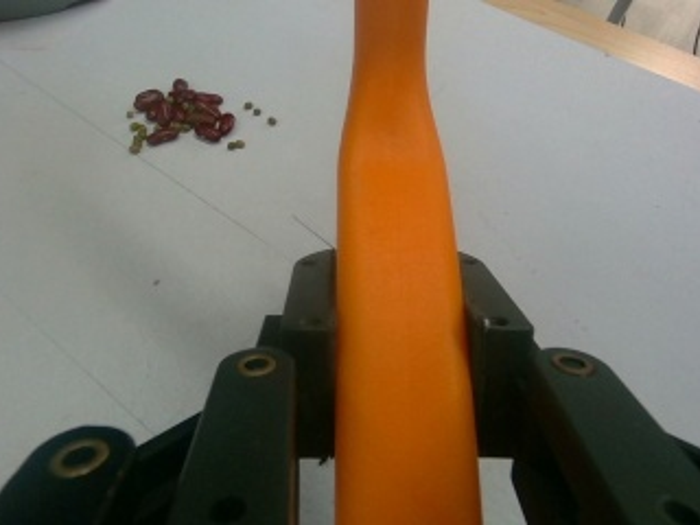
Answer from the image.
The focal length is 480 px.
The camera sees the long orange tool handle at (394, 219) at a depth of 0.097 m.
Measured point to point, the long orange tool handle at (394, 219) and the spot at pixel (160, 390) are 0.133 m apart.
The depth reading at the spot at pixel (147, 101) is 0.271 m.
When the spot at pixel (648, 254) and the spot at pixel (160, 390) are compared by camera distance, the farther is the spot at pixel (648, 254).
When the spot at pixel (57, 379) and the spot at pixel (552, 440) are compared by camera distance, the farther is the spot at pixel (57, 379).
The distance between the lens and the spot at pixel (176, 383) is 0.185 m.
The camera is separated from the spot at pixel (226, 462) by 0.053 m.
